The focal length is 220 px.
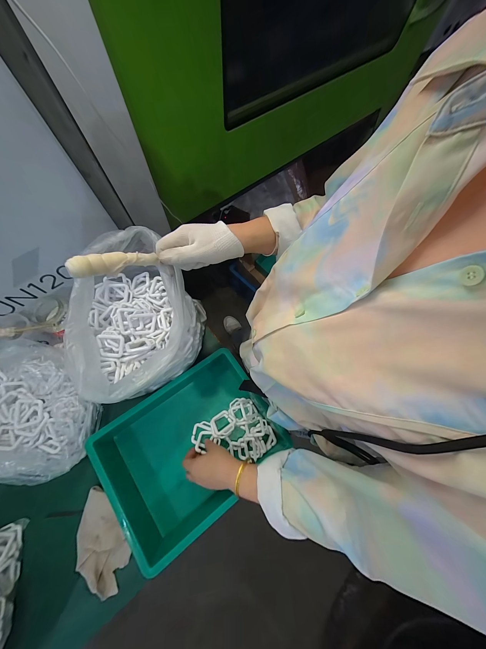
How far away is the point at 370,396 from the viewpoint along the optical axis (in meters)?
0.157

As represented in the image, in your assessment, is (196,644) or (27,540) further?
(196,644)

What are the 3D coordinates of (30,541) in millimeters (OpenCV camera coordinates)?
(-437, 447, 444)

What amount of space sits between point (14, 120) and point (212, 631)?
6.193 feet

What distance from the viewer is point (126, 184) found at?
432 millimetres

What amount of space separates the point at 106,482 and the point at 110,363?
0.740 ft

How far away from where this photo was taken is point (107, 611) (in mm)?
416

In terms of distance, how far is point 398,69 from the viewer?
0.859 m

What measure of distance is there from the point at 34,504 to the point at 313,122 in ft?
4.380

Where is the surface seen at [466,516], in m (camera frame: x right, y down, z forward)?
(0.128, 0.109, 0.123)

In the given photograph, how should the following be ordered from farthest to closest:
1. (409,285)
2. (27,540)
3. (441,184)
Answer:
(27,540), (409,285), (441,184)

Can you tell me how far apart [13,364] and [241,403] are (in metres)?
0.493

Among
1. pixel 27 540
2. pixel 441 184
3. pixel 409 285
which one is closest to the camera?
pixel 441 184

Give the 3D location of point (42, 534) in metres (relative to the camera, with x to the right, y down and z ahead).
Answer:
(-0.417, 0.436, 0.449)

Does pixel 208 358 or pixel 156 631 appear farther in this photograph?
pixel 156 631

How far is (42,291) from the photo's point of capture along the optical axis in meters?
0.482

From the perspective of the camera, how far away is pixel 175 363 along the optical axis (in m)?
0.425

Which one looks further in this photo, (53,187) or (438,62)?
(53,187)

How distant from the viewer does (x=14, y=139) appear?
31.5cm

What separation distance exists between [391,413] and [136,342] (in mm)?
436

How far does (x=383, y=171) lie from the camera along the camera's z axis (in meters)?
0.181

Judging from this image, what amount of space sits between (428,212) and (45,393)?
648mm

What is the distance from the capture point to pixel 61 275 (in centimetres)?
48.5
